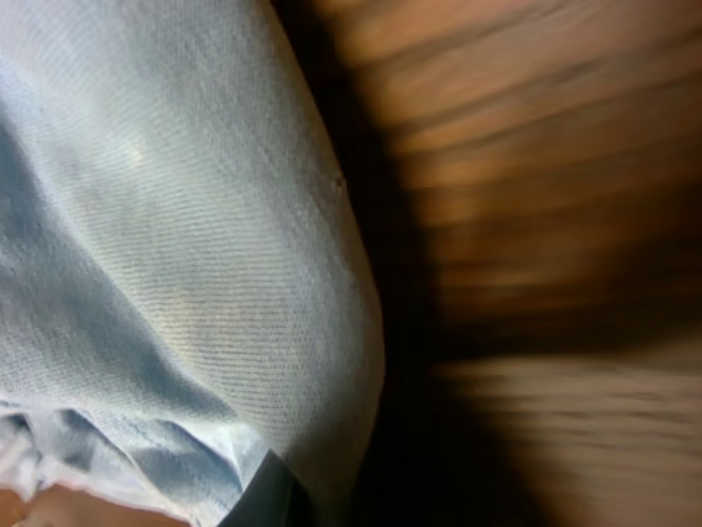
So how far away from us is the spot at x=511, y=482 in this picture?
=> The camera is separated from the spot at x=511, y=482 by 4.1in.
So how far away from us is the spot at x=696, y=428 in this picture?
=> The camera is separated from the spot at x=696, y=428 by 3.1in.
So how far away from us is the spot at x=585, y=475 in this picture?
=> The camera is separated from the spot at x=585, y=475 by 3.7in.
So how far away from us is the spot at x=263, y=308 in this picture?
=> The camera is separated from the spot at x=263, y=308 by 3.3in.
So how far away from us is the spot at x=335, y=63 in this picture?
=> The camera is separated from the spot at x=335, y=63 by 2.9in.
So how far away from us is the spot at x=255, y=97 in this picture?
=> The camera is separated from the spot at x=255, y=97 by 2.9in.
